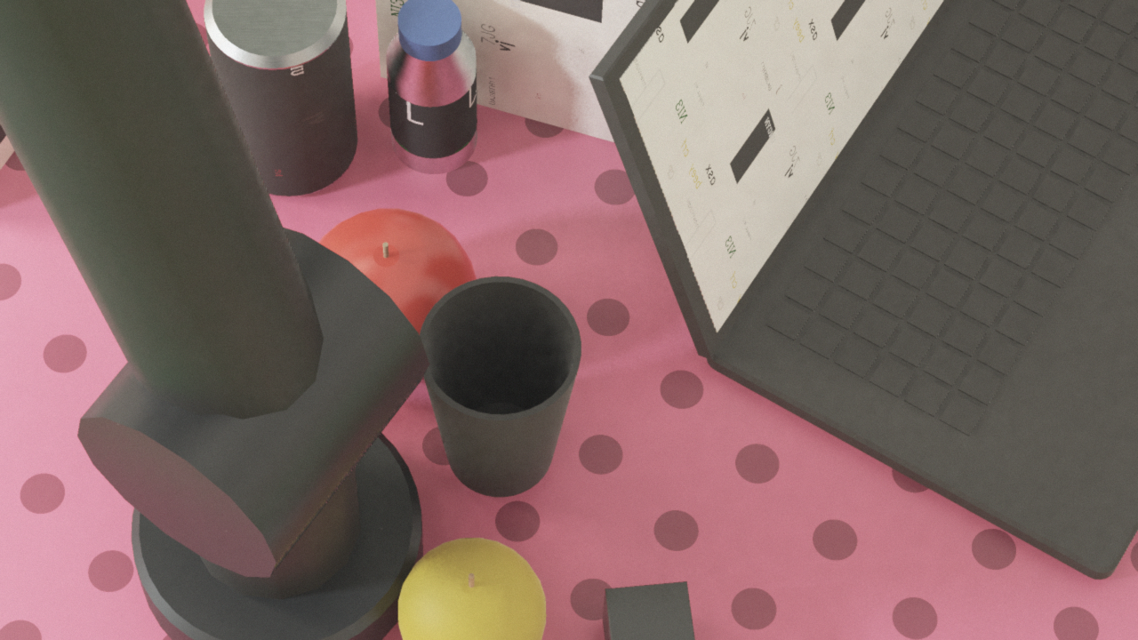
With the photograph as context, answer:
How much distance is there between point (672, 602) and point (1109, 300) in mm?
277

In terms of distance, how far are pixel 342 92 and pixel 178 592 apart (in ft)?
0.835

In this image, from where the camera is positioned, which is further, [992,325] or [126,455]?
[992,325]

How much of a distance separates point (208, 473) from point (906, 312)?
1.320ft

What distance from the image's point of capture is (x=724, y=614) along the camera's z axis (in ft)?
4.155

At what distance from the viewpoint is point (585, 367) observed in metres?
1.326

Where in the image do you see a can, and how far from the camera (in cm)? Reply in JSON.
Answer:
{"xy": [288, 86], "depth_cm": 127.8}

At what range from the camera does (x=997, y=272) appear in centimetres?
134.1

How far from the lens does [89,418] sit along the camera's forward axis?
43.38 inches

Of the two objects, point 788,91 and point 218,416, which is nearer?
point 218,416

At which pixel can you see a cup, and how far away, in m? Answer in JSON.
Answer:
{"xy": [500, 372], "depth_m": 1.290}

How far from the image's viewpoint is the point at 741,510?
1292 millimetres

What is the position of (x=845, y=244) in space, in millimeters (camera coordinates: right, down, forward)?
(135, -37, 1347)

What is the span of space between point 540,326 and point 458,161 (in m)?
0.155

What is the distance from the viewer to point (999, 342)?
132.3 cm

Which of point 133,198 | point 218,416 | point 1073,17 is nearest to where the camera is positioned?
point 133,198

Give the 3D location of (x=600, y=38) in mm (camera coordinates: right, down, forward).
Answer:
(15, -134, 1312)

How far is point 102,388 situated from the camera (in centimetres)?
131.5

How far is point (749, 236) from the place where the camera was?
4.307ft
